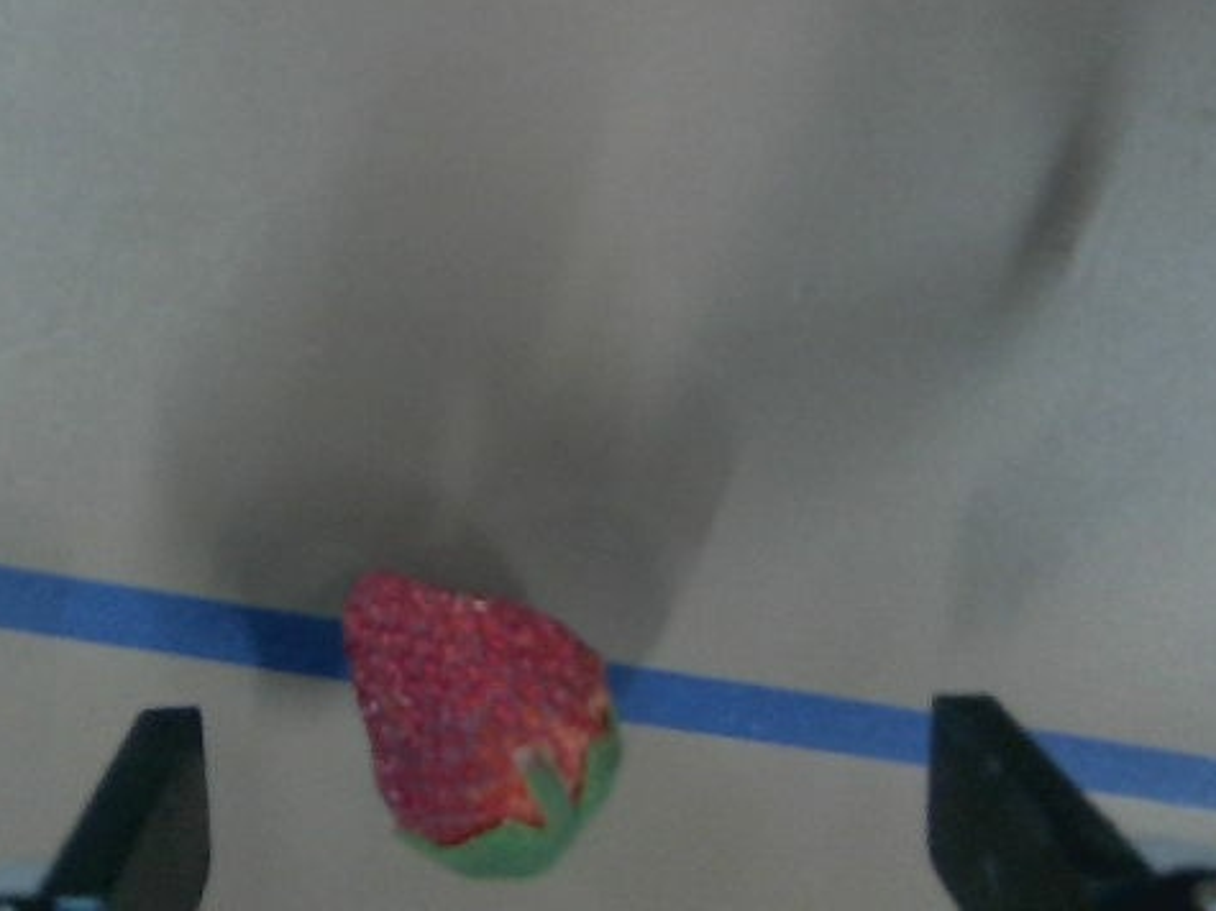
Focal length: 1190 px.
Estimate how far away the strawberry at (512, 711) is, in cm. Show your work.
Physical size ≈ 2.9 cm
Opposite edges: (372, 739), (608, 692)
Apparent size = √((608 − 372)² + (739 − 692)²) = 241 px
Depth = focal length × physical size / apparent size = 1190 × 2.9 / 241 = 14.3 cm
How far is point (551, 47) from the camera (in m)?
0.130
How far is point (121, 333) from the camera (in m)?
0.138
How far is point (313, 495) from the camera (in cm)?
14.9
